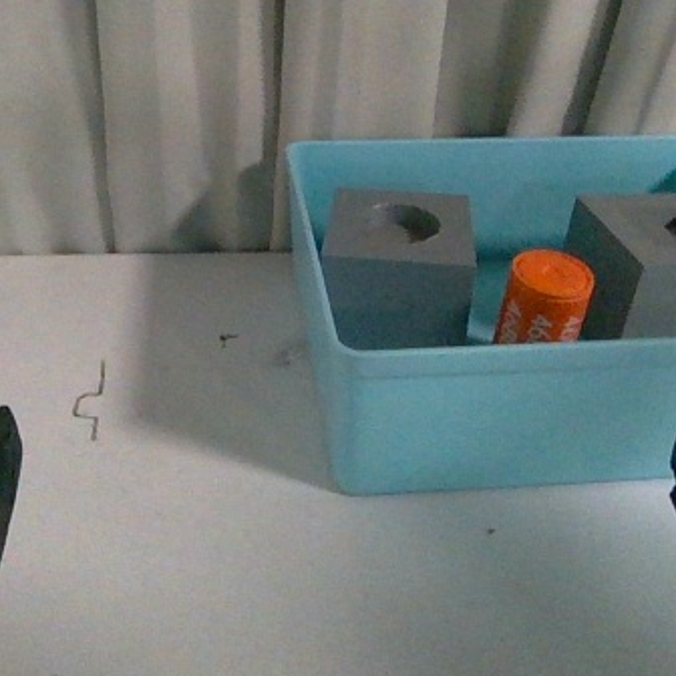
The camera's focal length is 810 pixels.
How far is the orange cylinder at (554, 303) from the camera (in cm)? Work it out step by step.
Actual span ≈ 4.3 cm
Edge pixels: (506, 292), (587, 311)
Span in the image = √((587 − 506)² + (311 − 292)²) = 83 px
Distance from the camera = focal length × actual span ÷ span in the image = 810 × 4.3 ÷ 83 = 42.0 cm
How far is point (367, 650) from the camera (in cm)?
35.3
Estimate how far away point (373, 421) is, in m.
0.389
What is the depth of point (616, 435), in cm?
40.9
